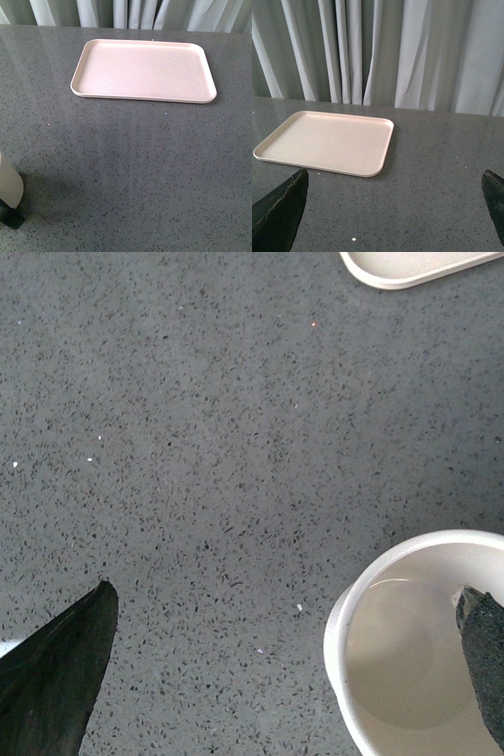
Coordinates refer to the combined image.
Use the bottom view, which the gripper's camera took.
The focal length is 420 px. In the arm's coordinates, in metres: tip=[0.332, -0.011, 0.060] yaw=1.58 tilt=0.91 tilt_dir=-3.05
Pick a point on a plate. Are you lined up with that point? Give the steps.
Plate: at (414, 268)
Going straight down, the gripper lands at: (282, 644)
Error right in the picture ≈ 0.094 m
Error up in the picture ≈ 0.246 m
Picture right, in the arm's axes = (cos(yaw), sin(yaw)) = (cos(1.58), sin(1.58)) = (-0.009, 1.000)
Picture up, in the arm's axes = (-sin(yaw), cos(yaw)) = (-1.000, -0.009)
Move = error right × picture right + error up × picture up = 0.094 × (-0.009, 1.000) + 0.246 × (-1.000, -0.009) = (-0.247, 0.092) m
Target = tip + move = (0.332, -0.011) + (-0.247, 0.092) = (0.085, 0.081) m
Distance to move = √((-0.247)² + 0.092²) = 0.264 m
Lined up (within 0.02 m)? 0.264 ≥ 0.02, so no
